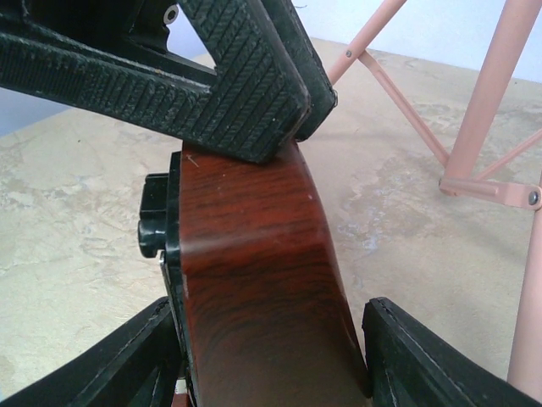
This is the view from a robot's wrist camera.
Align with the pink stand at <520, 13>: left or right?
Right.
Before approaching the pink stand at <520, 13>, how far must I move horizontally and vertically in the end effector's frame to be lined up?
Right 14.2 centimetres / up 8.6 centimetres.
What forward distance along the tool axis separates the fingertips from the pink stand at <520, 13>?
Around 15.0 centimetres.
